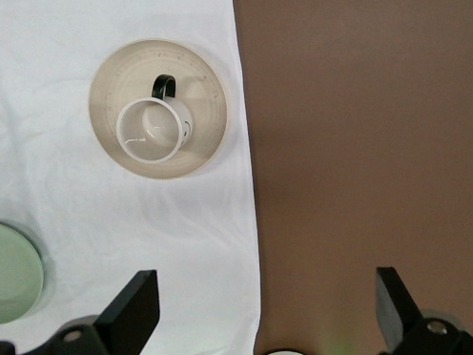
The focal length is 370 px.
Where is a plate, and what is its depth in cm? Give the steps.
Pixel: (205, 101)
Edges: (157, 40), (157, 178)
Span in pixels = 178 − 40 = 138 px
Real span ≈ 22.5 cm
Depth = focal length × real span ÷ span in pixels = 370 × 22.5 ÷ 138 = 60.3 cm
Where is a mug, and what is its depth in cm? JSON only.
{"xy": [153, 130], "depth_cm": 59.8}
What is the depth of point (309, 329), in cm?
68.6
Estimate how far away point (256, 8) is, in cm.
58.2
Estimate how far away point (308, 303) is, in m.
0.675
